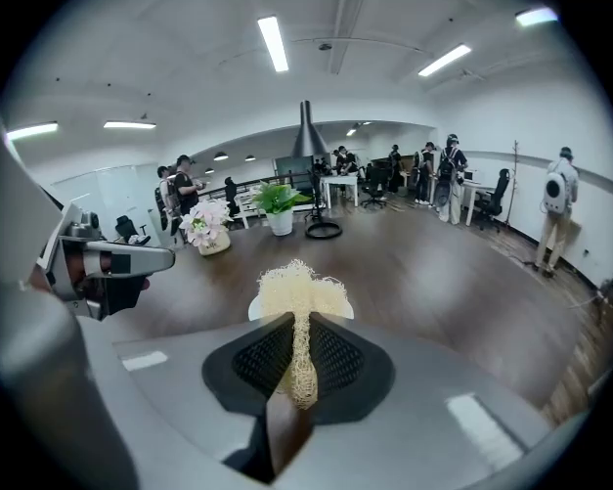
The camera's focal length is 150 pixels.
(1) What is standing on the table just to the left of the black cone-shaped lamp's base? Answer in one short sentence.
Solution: It is a green leafy plant in a white pot.
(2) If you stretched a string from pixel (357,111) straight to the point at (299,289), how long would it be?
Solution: 4.11 metres.
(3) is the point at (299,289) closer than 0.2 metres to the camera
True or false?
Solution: True.
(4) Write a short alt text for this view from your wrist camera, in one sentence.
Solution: A gripper's black jaws reach toward a pale yellow, stringy mass on a wooden table, with several people standing in a white-walled room behind.
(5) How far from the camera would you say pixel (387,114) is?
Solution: 2.55 metres.
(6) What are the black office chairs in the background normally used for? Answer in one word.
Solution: Sitting
